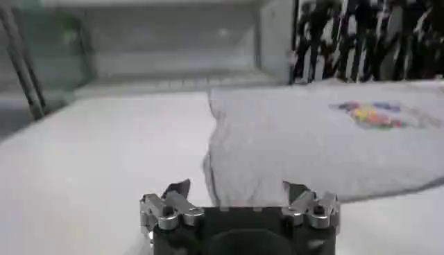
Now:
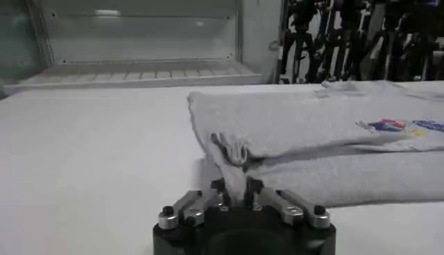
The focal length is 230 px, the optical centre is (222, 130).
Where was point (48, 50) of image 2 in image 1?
[93, 64]
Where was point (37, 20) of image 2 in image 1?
[86, 40]
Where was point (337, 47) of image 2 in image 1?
[353, 50]
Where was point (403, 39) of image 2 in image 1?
[425, 38]
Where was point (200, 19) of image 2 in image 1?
[222, 30]
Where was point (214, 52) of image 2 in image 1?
[235, 60]
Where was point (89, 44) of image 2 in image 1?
[126, 57]
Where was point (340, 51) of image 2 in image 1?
[356, 54]
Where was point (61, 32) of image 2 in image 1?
[104, 48]
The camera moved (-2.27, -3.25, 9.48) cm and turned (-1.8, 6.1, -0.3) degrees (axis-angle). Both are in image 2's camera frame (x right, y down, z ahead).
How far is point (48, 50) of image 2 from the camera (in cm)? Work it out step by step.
Match in image 1: (93, 64)
Lens distortion: small
Without the rotation = (93, 64) rotated by (1.8, -6.1, 0.3) degrees = (57, 50)
Shift in x = 57 - 48 = 9 px, too small to triangulate
Depth by eye ≈ 103.0 cm
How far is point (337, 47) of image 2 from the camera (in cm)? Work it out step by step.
Match in image 1: (353, 50)
Lens distortion: small
Without the rotation = (353, 50) rotated by (1.8, -6.1, 0.3) degrees = (324, 47)
Shift in x = 324 - 337 = -13 px
Pixels from centre = 324 - 222 = 102 px
Depth = (focal length * move right - pixels from centre * move ahead) / shift = (230 * (-2.27) - 102 * 9.48) / (-13) = (-522.1 - 966.96) / (-13) = -1489.06 / (-13) = 114.5 cm
